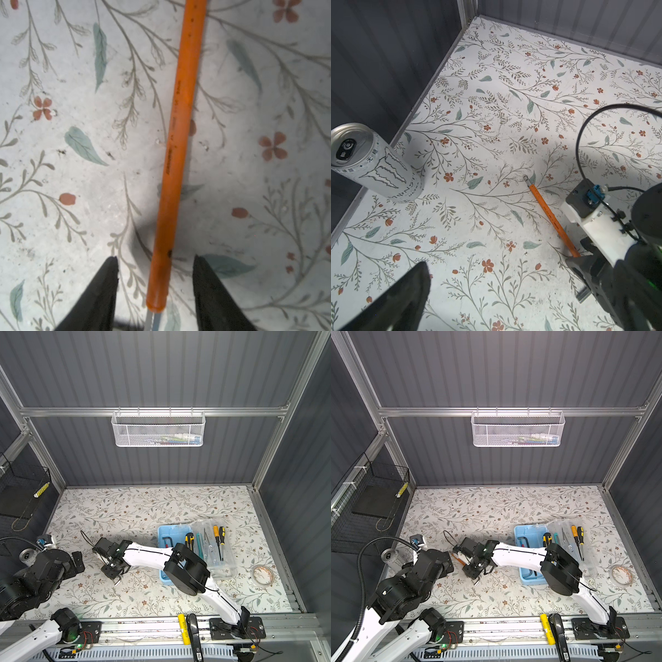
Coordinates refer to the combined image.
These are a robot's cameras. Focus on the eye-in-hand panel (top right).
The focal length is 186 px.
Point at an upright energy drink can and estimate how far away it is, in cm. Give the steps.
Position in the image: (370, 163)
Endpoints: (361, 185), (384, 140)
Size in the image = √((384 - 361)² + (185 - 140)²) = 51 px
Physical size ≈ 5.8 cm
Depth = focal length · physical size / size in the image = 186 · 5.8 / 51 = 21.2 cm
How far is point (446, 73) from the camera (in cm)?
45.3
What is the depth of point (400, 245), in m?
0.302
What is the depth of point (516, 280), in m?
0.295
